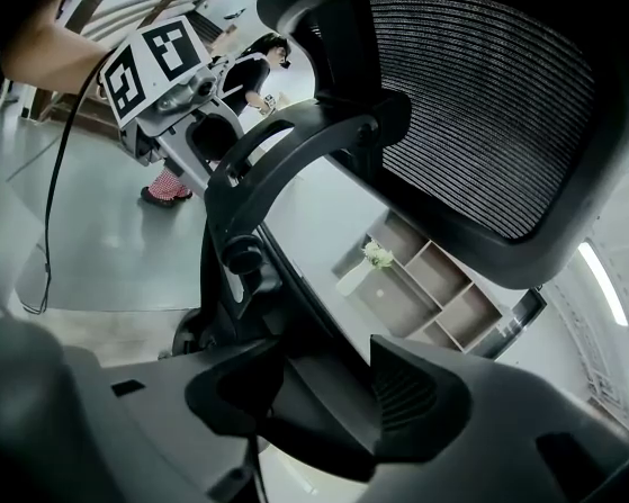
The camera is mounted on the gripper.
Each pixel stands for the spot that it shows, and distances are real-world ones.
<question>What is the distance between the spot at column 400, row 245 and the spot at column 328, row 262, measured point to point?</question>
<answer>0.475 m</answer>
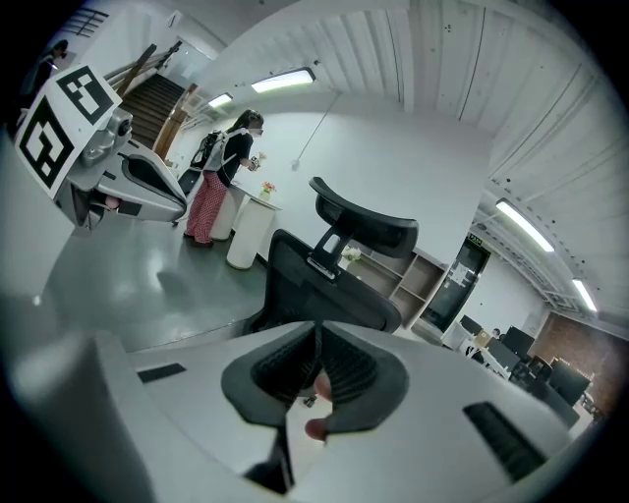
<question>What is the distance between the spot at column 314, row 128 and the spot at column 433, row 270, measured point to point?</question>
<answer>2.039 m</answer>
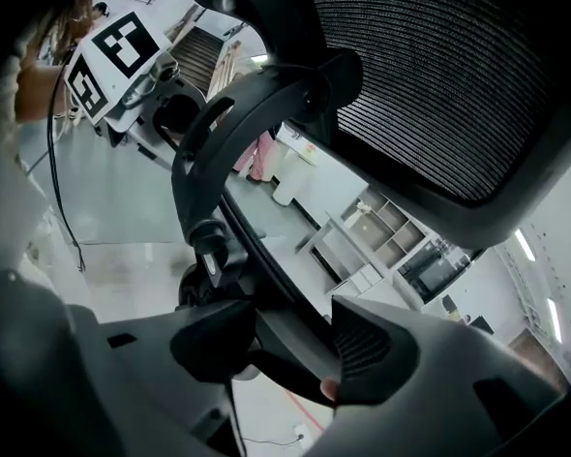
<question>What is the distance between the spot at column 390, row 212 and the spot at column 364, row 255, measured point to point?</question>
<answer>0.627 m</answer>
